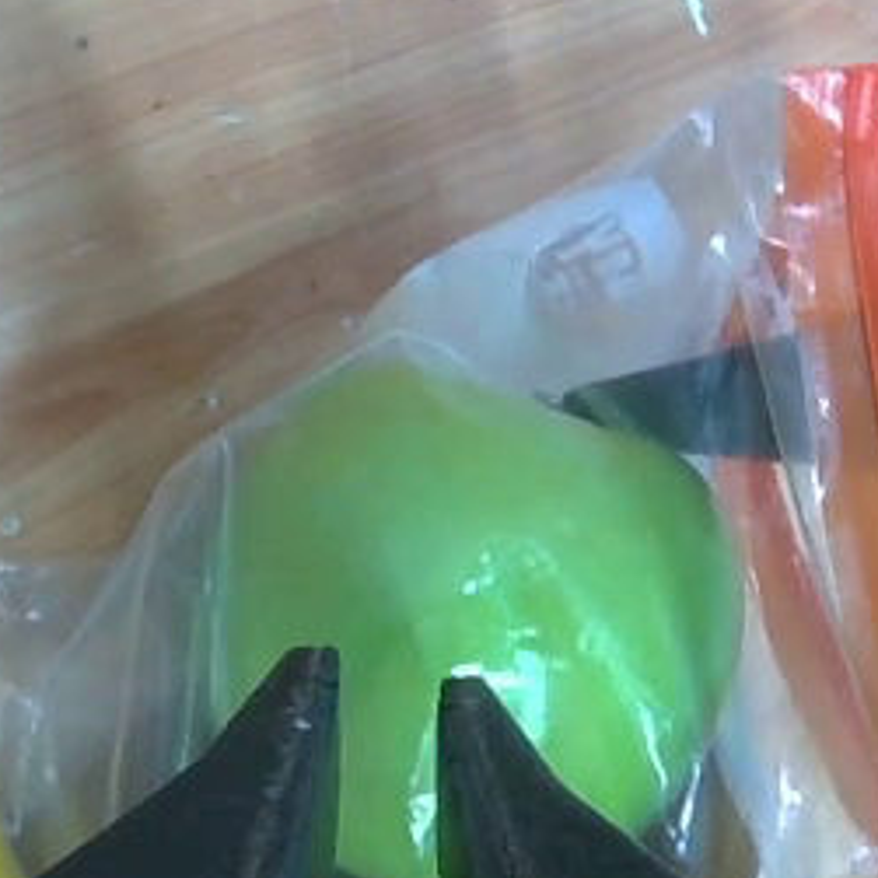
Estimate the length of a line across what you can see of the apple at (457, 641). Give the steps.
Physical size ≈ 6.7 cm
Endpoints: (226, 555), (708, 736)
Size in pixels = √((708 - 226)² + (736 - 555)²) = 515 px
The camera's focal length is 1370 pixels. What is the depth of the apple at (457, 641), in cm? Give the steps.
Depth = focal length · physical size / size in pixels = 1370 · 6.7 / 515 = 17.8 cm
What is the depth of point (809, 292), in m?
0.158
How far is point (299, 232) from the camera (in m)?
0.234
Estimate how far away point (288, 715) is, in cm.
12.4
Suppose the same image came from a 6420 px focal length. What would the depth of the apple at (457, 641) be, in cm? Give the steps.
Depth = focal length · physical size / size in pixels = 6420 · 6.7 / 515 = 83.5 cm
